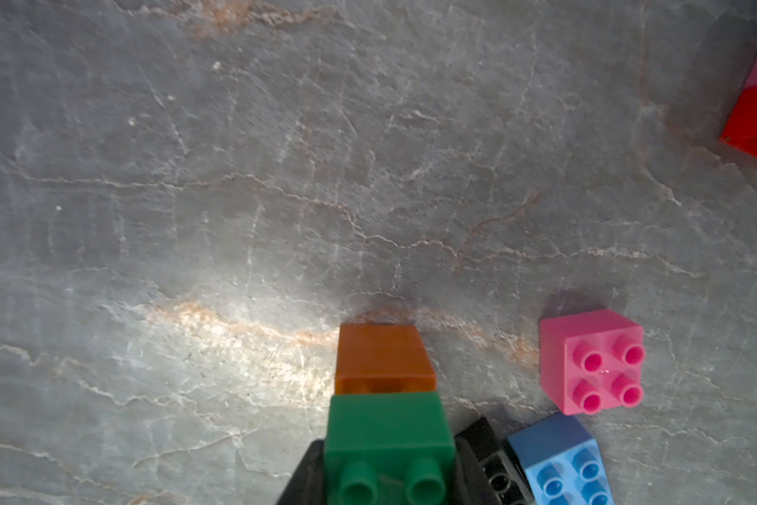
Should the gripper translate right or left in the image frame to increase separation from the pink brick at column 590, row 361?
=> left
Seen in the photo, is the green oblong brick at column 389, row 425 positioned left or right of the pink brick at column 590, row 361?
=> left
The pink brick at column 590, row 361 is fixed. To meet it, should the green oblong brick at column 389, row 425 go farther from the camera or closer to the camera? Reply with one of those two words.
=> farther
